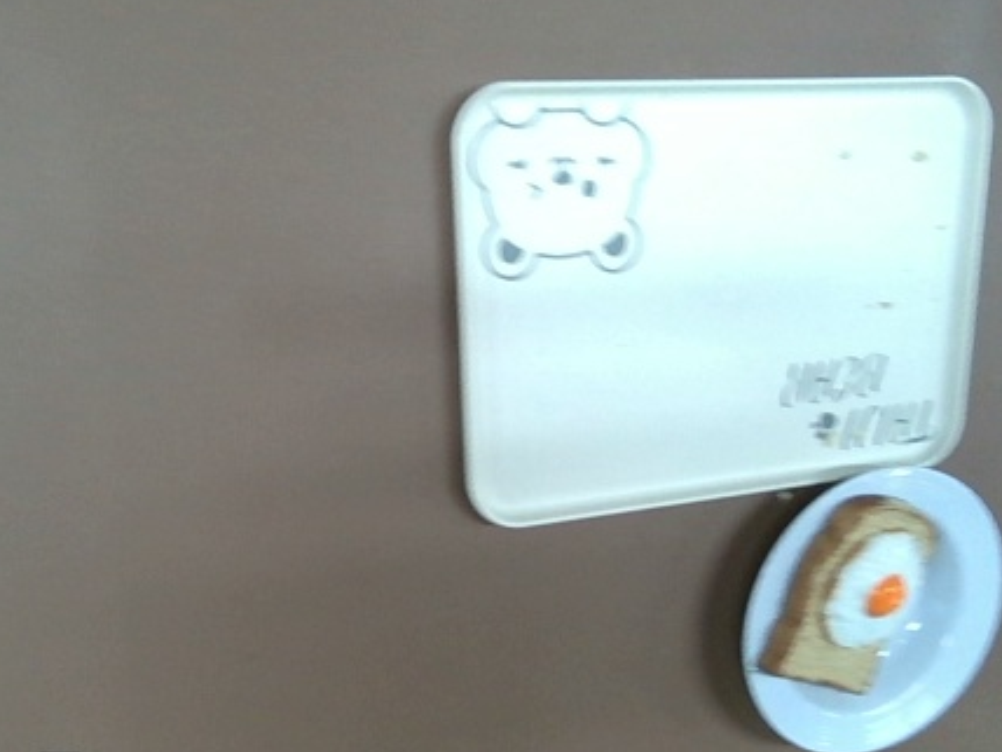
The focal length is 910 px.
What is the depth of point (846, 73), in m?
0.580
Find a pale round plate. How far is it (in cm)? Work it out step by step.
Pixel: (965, 577)
Opposite edges: (796, 746), (951, 476)
Apparent span = √((951 - 796)² + (746 - 476)²) = 311 px
Actual span ≈ 22.2 cm
Distance = focal length · actual span / apparent span = 910 · 22.2 / 311 = 65.0 cm
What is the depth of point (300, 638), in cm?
57.0
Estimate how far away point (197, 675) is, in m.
0.558
